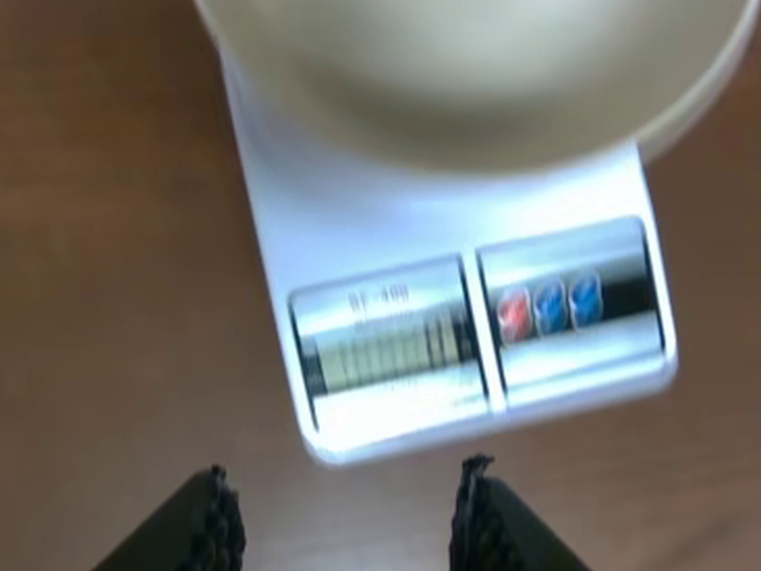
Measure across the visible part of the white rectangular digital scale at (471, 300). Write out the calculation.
Real size ~ 14.9 cm
Opposite edges: (266, 269), (645, 188)
Apparent size = sqrt((645 - 266)**2 + (269 - 188)**2) = 388 px
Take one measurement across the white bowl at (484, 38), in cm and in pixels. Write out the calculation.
Real size ~ 14.0 cm
Opposite edges: (216, 38), (749, 38)
Apparent size = 749 - 216 = 533 px
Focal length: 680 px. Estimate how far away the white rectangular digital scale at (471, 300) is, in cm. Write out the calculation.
Distance = focal length * real size / apparent size = 680 * 14.9 / 388 = 26.1 cm
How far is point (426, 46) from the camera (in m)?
0.239
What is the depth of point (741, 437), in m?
0.275
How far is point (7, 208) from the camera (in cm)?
26.9
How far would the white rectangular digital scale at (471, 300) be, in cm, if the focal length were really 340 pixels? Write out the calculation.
Distance = focal length * real size / apparent size = 340 * 14.9 / 388 = 13.1 cm
